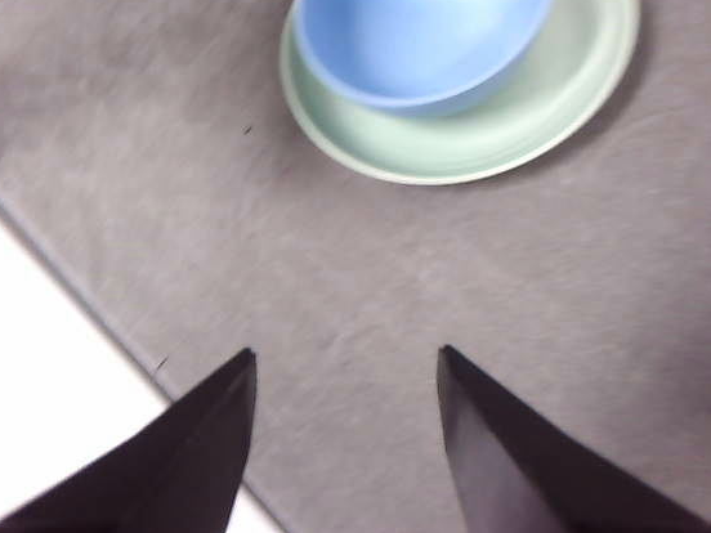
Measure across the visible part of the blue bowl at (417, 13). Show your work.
Actual span: about 13.3 cm
Edges: (295, 18), (544, 18)
Span in pixels = 544 - 295 = 249 px
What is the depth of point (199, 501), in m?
0.089
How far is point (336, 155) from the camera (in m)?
0.339
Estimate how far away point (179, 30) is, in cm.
42.6
